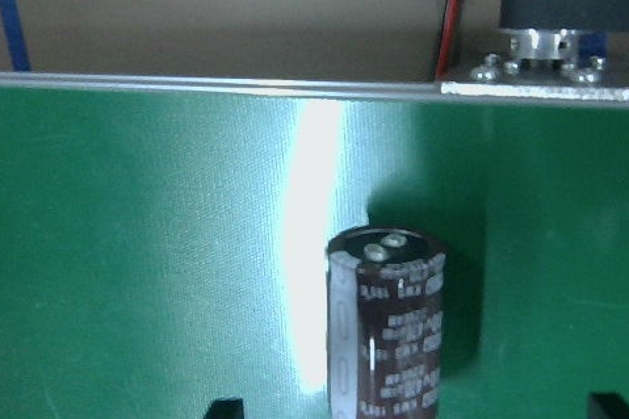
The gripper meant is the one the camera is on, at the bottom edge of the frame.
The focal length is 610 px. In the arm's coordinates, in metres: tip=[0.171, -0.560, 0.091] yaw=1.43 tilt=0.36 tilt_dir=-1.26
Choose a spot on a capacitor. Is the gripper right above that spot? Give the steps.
Capacitor: at (385, 269)
Where the gripper would land: (412, 412)
Offset right in the image ≈ -0.004 m
Offset up in the image ≈ 0.043 m
Image right, in the arm's axes = (cos(yaw), sin(yaw)) = (cos(1.43), sin(1.43)) = (0.140, 0.990)
Image up, in the arm's axes = (-sin(yaw), cos(yaw)) = (-0.990, 0.140)
Move = offset right × image right + offset up × image up = -0.004 × (0.140, 0.990) + 0.043 × (-0.990, 0.140) = (-0.043, 0.002) m
Goal = tip + move = (0.171, -0.560) + (-0.043, 0.002) = (0.128, -0.558) m
Distance to move = √((-0.043)² + 0.002²) = 0.043 m
Lined up (within 0.02 m)? 0.043 ≥ 0.02, so no
